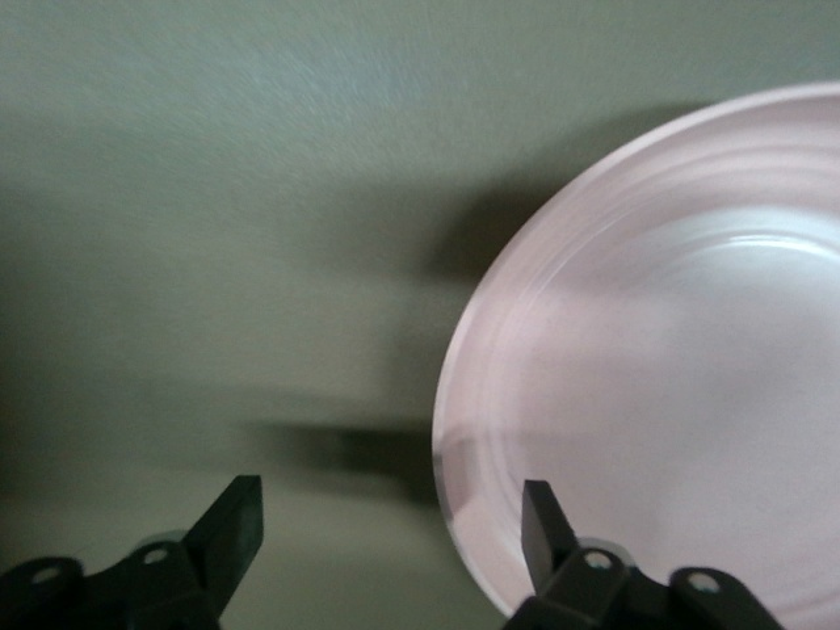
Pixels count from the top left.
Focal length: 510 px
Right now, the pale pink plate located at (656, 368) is 9.9 cm from the gripper tips.
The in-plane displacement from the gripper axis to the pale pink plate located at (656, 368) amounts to 8.7 cm right and 4.6 cm up.
